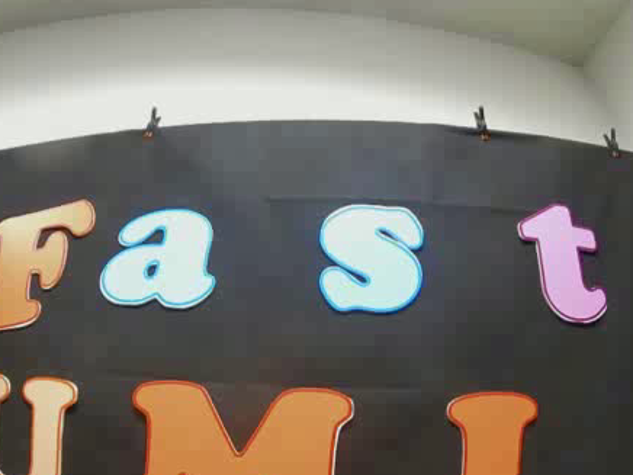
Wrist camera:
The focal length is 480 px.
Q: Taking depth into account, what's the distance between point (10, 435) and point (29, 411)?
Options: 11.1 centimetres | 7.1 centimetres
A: 7.1 centimetres
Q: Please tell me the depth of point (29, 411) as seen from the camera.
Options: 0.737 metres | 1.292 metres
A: 0.737 metres
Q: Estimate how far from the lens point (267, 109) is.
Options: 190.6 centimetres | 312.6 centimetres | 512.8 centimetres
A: 190.6 centimetres
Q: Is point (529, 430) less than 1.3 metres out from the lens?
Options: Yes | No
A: Yes
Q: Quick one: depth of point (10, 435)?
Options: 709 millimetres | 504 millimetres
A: 709 millimetres
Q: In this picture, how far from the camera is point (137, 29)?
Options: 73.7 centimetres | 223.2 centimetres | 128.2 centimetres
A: 223.2 centimetres
